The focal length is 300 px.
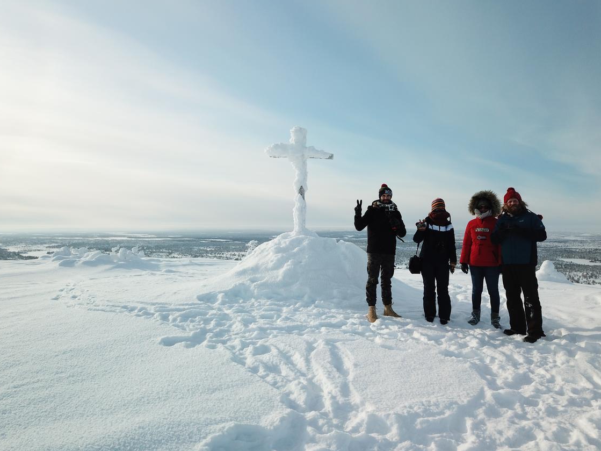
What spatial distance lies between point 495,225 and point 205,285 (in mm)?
6549

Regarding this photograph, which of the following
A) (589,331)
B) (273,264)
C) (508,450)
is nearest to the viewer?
(508,450)

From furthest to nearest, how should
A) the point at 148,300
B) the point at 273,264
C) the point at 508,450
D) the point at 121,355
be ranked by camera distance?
1. the point at 273,264
2. the point at 148,300
3. the point at 121,355
4. the point at 508,450

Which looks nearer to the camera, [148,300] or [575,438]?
[575,438]

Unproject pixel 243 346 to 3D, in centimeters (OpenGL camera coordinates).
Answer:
(-82, -176, -435)

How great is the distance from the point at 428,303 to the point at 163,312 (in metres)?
5.11

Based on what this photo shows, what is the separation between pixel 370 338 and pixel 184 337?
287 centimetres

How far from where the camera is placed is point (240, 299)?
6.91m

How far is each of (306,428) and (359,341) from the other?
2.12 metres

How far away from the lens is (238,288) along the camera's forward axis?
7.28 m

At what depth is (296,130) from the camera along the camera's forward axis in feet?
32.1

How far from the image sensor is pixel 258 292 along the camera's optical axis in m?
7.13

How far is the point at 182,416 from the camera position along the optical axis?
2.67 m

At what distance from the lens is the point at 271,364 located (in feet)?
12.6

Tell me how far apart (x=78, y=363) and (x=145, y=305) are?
264 centimetres

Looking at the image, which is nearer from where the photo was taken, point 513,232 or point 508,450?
point 508,450

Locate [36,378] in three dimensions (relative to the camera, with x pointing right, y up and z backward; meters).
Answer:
(-2.83, -1.64, -3.22)

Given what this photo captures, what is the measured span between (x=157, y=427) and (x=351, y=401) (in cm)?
181

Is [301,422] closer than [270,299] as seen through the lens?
Yes

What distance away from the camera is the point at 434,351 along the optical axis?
4.29 metres

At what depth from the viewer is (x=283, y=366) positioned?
378 cm

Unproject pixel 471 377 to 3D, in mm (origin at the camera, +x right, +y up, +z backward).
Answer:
(2021, -1793, -3587)

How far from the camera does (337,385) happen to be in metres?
3.37
